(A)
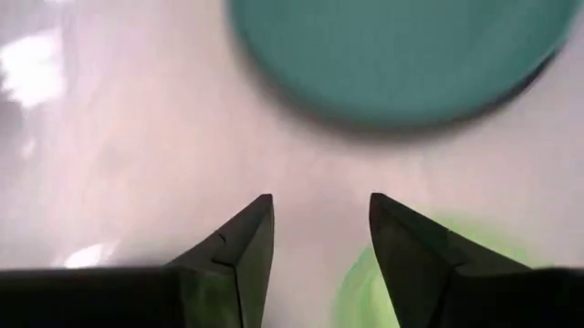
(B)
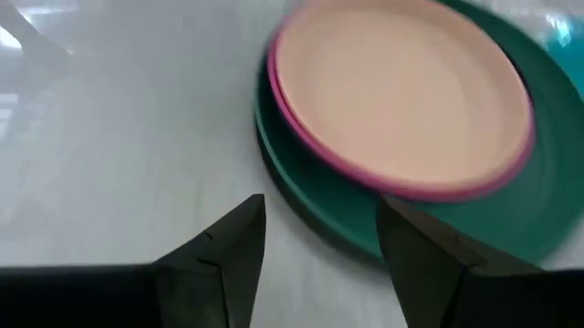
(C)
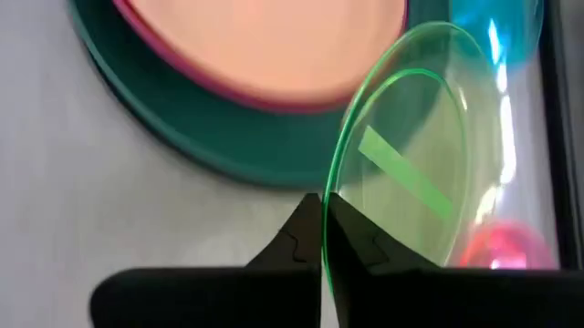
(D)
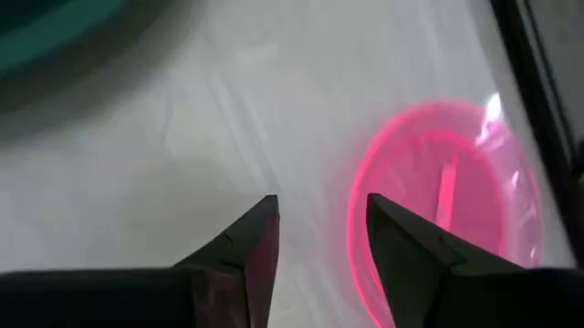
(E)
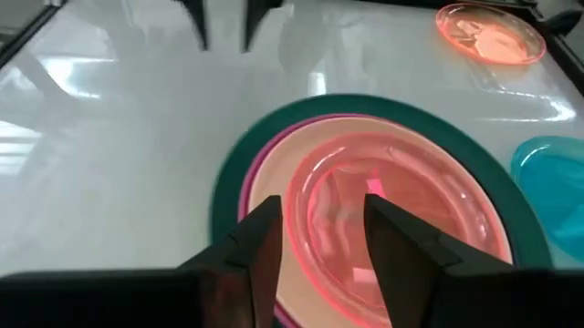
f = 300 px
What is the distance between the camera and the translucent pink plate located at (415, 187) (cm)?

24.8

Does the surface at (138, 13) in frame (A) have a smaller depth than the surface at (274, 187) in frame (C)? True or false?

False

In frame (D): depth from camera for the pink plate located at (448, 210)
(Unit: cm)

20.6

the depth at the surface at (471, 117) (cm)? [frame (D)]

22.5

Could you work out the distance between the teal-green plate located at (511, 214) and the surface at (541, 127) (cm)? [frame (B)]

8.3

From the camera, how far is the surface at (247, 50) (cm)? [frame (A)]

25.7

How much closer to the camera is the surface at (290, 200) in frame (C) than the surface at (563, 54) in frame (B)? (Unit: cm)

9.8

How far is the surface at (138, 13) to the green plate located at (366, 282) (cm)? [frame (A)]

31.4

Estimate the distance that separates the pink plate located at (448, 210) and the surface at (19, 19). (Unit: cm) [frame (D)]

25.8

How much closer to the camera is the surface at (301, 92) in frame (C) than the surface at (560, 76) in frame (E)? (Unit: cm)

25.7

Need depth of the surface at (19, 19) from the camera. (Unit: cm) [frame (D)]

12.5

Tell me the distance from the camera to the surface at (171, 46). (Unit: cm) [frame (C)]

13.9

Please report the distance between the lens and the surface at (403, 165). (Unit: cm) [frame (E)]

25.3

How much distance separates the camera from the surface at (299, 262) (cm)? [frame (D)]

16.6

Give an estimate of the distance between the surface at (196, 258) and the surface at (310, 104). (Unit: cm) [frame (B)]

15.5

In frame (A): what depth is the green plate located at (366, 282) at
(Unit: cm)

22.0

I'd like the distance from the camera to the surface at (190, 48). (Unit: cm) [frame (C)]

14.4

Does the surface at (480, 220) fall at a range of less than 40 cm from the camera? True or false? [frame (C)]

True

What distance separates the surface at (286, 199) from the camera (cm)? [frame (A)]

23.6

